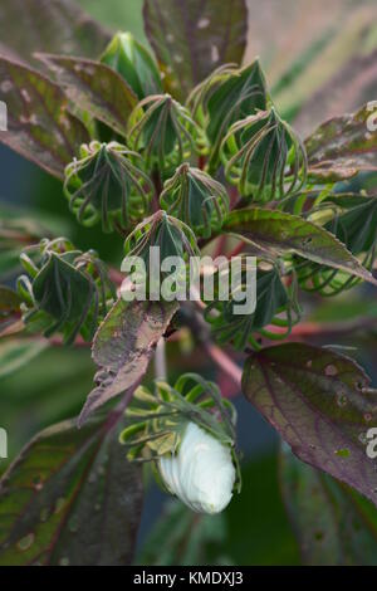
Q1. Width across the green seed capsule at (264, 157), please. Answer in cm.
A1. 2.6

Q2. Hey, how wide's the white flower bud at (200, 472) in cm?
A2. 2.2

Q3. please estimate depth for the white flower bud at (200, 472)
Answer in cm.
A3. 45.4

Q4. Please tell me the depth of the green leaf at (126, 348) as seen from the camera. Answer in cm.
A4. 42.5

